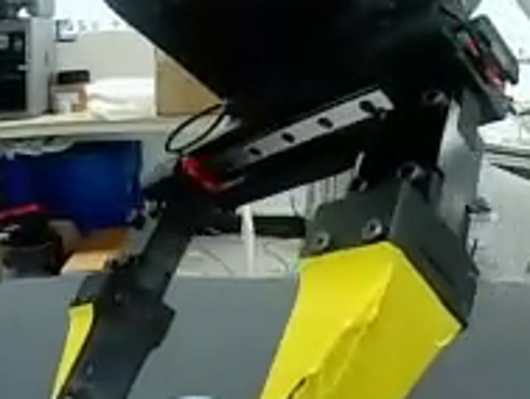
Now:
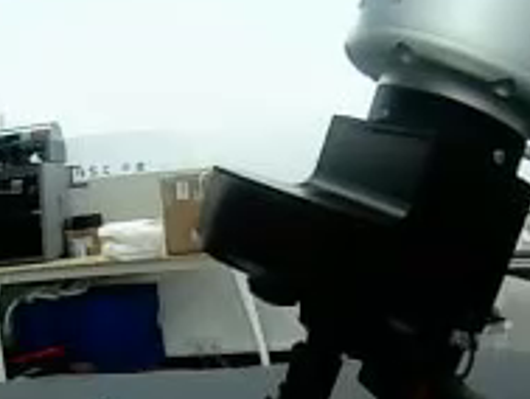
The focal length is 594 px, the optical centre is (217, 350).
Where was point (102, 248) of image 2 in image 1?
[88, 105]
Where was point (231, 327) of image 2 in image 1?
hidden
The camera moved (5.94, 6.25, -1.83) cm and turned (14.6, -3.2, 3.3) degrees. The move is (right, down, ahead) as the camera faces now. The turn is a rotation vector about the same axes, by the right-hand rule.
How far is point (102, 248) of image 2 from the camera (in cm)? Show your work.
Match in image 1: (88, 105)
Lens distortion: too large to triangulate
Depth by eye ~ 266.5 cm
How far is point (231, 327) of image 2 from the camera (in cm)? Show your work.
Match in image 1: hidden, so can't triangulate
Depth by eye ~ 312.3 cm
